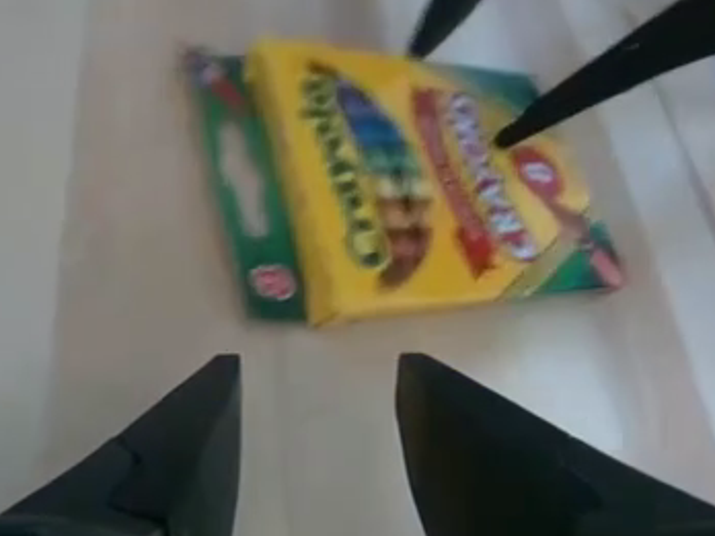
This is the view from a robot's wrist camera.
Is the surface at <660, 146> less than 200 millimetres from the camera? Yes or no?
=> no
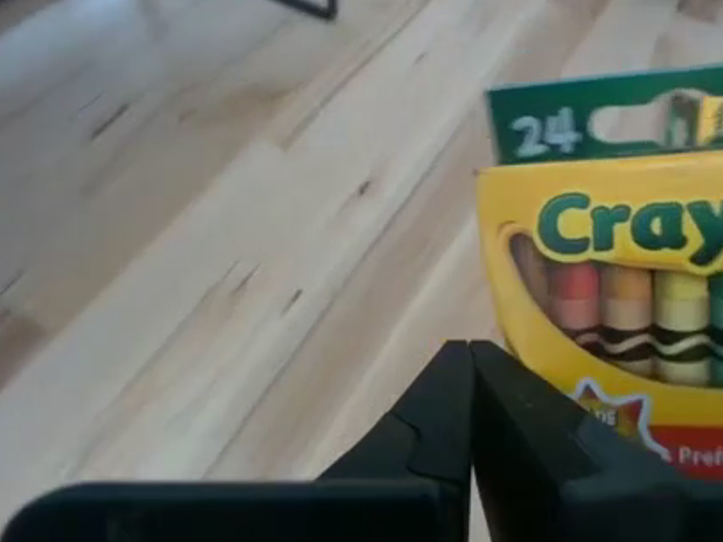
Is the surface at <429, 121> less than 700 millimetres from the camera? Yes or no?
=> yes
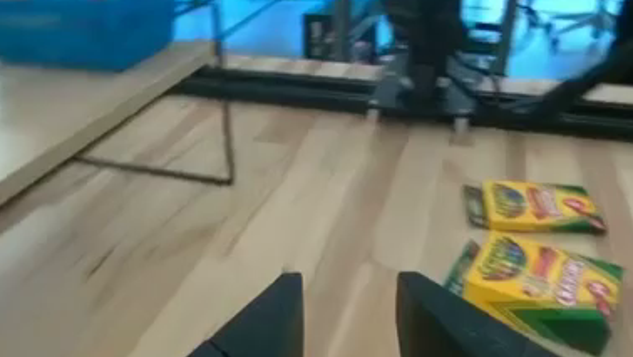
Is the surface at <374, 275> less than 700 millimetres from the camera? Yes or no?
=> yes
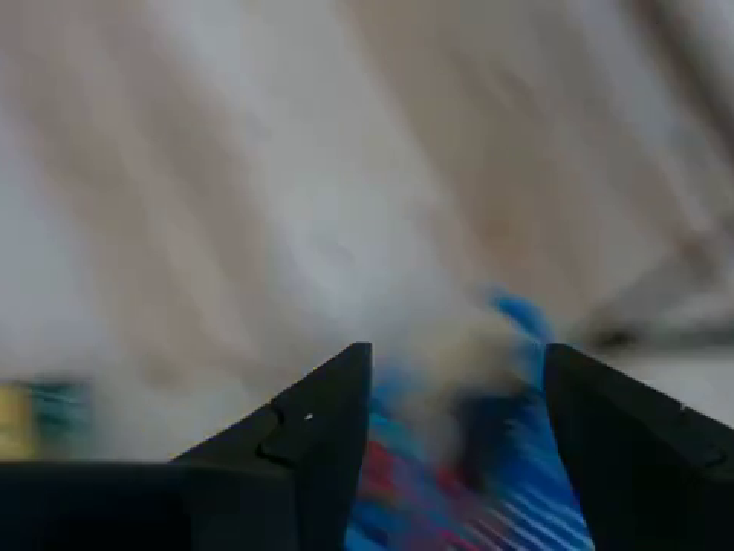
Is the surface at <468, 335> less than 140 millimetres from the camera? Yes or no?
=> no
